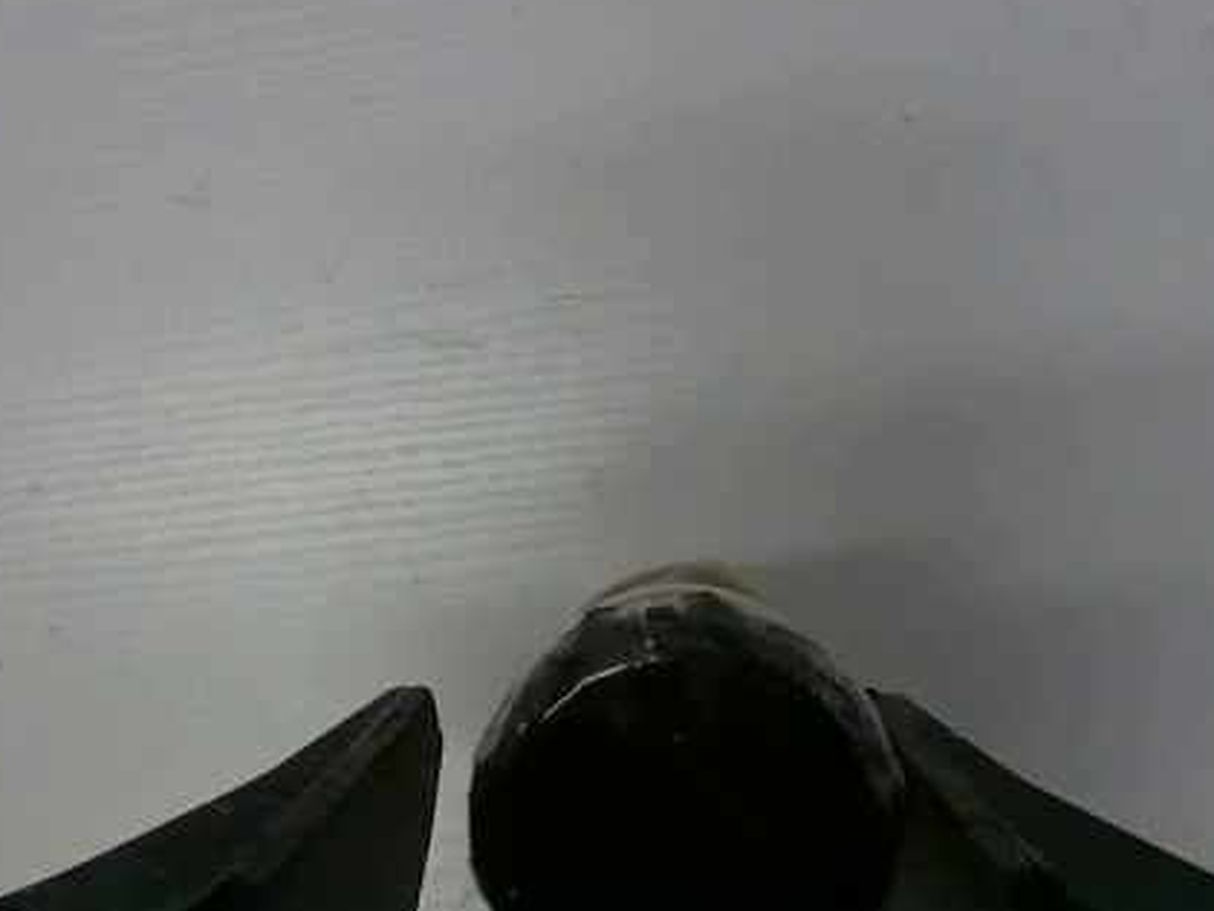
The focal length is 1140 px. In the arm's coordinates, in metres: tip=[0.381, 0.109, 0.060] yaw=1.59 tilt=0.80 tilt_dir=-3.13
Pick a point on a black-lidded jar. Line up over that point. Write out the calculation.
Black-lidded jar: at (686, 837)
Going straight down, the gripper lands at: (640, 716)
Error right in the picture ≈ 0.005 m
Error up in the picture ≈ -0.002 m
Picture right, in the arm's axes = (cos(yaw), sin(yaw)) = (cos(1.59), sin(1.59)) = (-0.019, 1.000)
Picture up, in the arm's axes = (-sin(yaw), cos(yaw)) = (-1.000, -0.019)
Move = error right × picture right + error up × picture up = 0.005 × (-0.019, 1.000) + (-0.002) × (-1.000, -0.019) = (0.002, 0.005) m
Goal = tip + move = (0.381, 0.109) + (0.002, 0.005) = (0.383, 0.114) m
Distance to move = √(0.002² + 0.005²) = 0.005 m
Lined up to begin with (within 0.02 m)? 0.005 < 0.02, so yes
